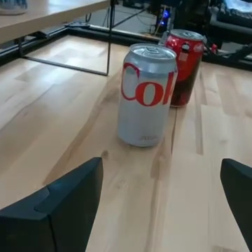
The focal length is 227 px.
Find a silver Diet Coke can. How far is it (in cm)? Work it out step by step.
Position in the image: (145, 94)
Edge pixels: (120, 91), (170, 98)
Apparent span = sqrt((170 - 120)^2 + (98 - 91)^2) = 50 px
Actual span ≈ 6.0 cm
Distance = focal length * actual span / apparent span = 227 * 6.0 / 50 = 27.2 cm
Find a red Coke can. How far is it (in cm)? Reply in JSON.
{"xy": [185, 56], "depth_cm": 35.6}
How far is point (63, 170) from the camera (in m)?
0.26
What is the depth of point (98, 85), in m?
0.45
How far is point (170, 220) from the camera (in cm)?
22.7
